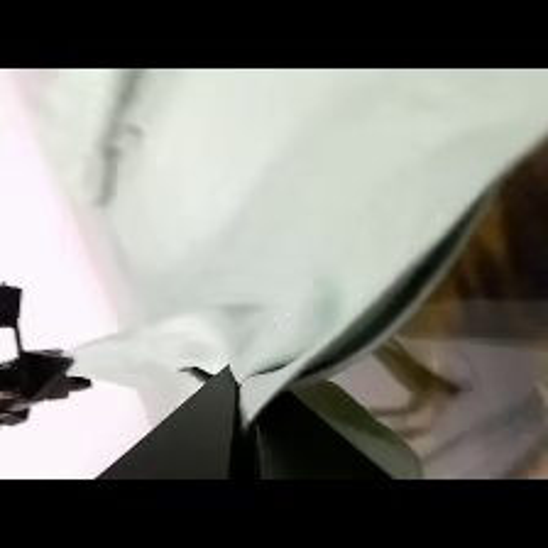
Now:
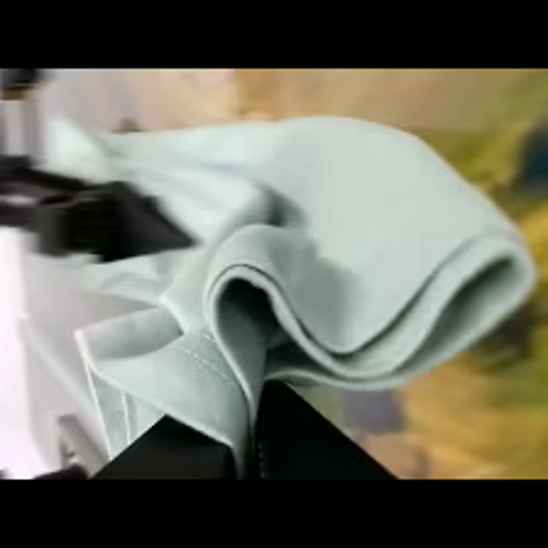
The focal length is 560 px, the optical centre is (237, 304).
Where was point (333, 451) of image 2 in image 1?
on the gripper
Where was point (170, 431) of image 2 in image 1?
on the gripper
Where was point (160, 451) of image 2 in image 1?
on the gripper
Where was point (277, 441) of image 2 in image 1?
on the gripper
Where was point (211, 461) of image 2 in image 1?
on the gripper
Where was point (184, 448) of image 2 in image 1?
on the gripper
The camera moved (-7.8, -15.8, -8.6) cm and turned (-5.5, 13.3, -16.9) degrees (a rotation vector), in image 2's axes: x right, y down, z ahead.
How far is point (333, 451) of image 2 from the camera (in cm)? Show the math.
Same point in image 1: it moves with the camera, so can't triangulate
Estimated depth ~ 13.2 cm
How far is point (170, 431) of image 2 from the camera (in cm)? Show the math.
Same point in image 1: it moves with the camera, so can't triangulate
Estimated depth ~ 14.0 cm
